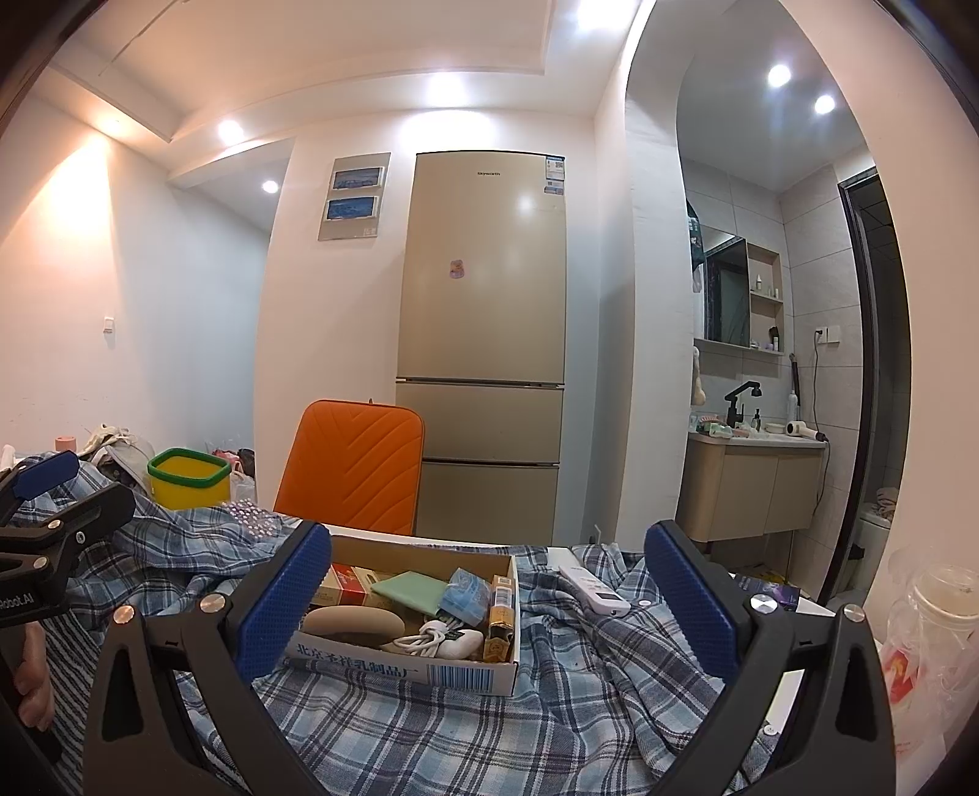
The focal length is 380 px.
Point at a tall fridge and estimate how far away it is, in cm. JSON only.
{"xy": [481, 346], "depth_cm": 112.7}
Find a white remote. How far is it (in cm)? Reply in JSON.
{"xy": [603, 600], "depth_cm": 31.8}
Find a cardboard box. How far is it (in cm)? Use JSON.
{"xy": [385, 556], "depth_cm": 40.6}
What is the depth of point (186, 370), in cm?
230.2
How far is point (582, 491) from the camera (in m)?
1.698
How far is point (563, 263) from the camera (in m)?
1.109
